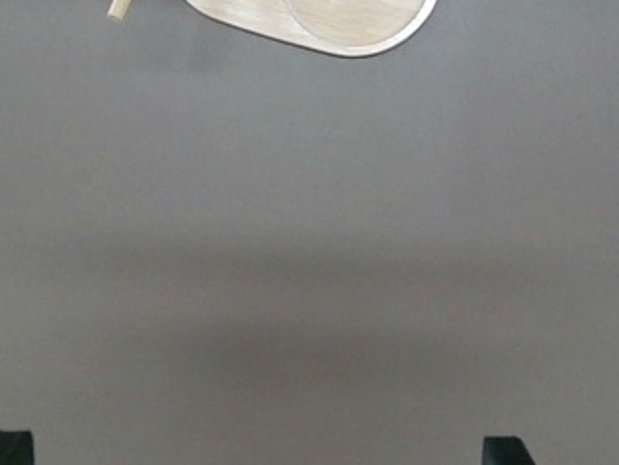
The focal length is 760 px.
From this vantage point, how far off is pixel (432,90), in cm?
58.1
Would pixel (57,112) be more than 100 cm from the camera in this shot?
No
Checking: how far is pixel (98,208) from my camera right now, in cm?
60.8
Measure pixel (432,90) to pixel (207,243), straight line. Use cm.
21.5
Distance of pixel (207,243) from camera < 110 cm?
Yes
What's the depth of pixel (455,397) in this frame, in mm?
628
